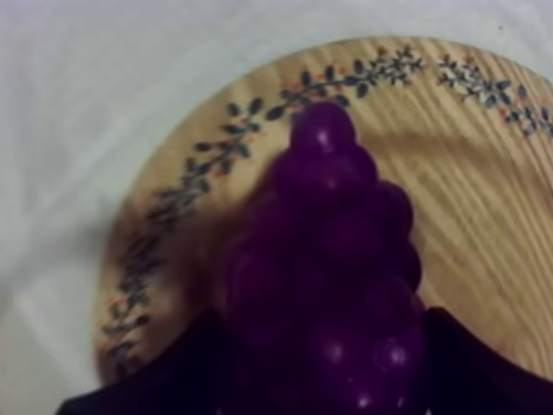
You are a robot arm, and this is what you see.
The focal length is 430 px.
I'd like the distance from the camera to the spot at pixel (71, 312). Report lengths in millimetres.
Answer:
Depth: 231 mm.
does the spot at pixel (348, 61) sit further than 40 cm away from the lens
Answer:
No
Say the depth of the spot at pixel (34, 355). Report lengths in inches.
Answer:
About 9.1 in from the camera.
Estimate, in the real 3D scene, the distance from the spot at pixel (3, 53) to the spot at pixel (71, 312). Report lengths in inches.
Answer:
I get 7.5 in.
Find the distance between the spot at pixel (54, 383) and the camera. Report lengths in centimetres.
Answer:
It's 22.9 cm away.
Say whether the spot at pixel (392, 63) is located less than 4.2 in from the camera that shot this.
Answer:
No
